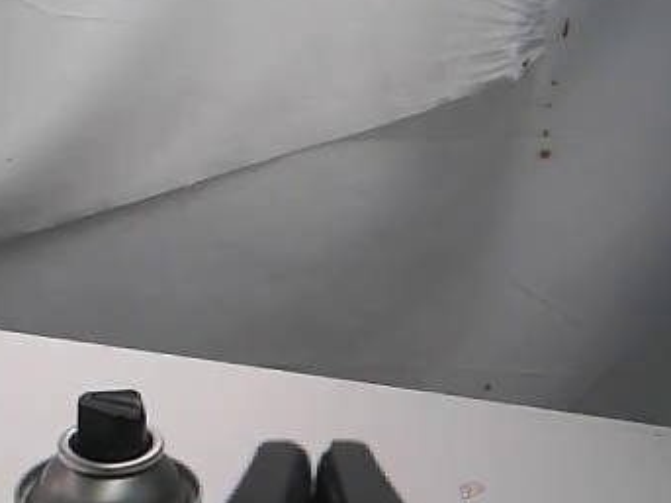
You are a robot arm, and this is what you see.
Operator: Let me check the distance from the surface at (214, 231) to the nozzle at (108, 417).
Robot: About 73.2 centimeters
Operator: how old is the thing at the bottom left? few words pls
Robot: Can't tell from a photo.
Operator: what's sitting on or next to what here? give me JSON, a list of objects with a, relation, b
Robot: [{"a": "black nozzle", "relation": "on top of", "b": "metal can"}, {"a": "metal can", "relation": "left of", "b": "dark gripper fingers"}]
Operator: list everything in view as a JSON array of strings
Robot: ["metal can with black nozzle", "dark gripper fingers", "white surface", "hanging white sheet", "grey backdrop"]
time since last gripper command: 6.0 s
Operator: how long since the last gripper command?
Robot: It's been 6.0 s since the last gripper command.
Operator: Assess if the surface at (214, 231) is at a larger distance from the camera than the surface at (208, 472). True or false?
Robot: True
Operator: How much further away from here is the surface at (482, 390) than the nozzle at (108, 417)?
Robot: About 77.9 centimeters
